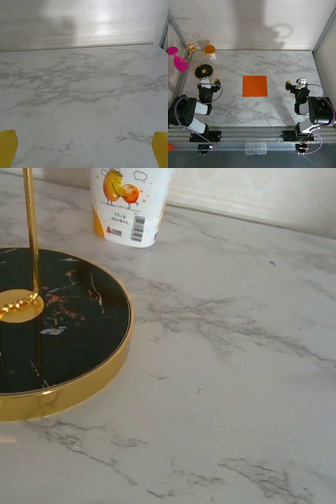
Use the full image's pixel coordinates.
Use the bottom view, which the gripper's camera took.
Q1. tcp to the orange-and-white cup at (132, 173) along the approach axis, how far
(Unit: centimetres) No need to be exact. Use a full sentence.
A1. Projected onto the approach axis, the distance from the fingertips to the orange-and-white cup at (132, 173) comes to 28 centimetres.

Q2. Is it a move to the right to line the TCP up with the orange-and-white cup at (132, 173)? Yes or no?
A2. no

